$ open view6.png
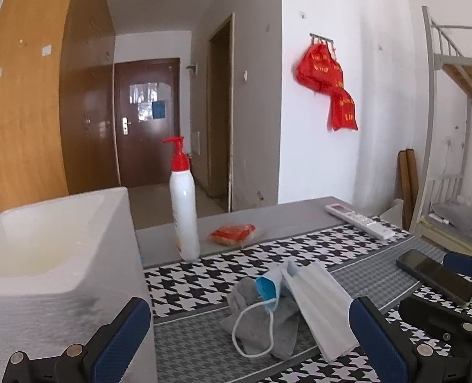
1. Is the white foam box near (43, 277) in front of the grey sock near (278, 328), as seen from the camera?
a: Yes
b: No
a
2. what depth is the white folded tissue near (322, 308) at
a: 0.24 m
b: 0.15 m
a
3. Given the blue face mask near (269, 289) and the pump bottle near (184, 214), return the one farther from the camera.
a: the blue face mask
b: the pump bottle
b
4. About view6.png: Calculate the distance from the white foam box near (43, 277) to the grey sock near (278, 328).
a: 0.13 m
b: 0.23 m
b
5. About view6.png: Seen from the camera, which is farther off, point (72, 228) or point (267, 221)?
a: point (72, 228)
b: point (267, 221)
b
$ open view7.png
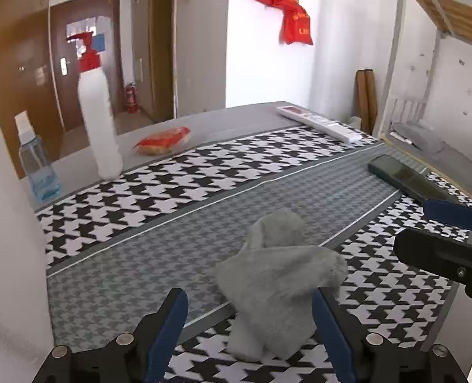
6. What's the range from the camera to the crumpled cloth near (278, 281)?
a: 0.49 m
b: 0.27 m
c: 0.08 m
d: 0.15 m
d
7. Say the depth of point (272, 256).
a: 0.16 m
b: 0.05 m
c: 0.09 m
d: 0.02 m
a
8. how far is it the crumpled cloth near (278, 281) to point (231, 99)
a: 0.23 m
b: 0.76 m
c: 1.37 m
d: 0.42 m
c
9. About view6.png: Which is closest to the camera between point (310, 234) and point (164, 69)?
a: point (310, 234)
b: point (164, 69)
a
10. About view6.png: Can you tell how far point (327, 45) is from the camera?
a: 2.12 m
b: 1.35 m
b
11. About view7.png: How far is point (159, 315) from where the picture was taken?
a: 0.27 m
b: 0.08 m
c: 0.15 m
b
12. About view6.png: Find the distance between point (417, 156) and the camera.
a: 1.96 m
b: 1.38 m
a
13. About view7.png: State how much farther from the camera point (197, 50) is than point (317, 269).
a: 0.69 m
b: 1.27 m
b
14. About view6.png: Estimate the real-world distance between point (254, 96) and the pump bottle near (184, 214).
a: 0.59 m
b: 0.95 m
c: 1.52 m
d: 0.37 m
c
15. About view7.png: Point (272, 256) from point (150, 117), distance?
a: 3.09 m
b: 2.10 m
a
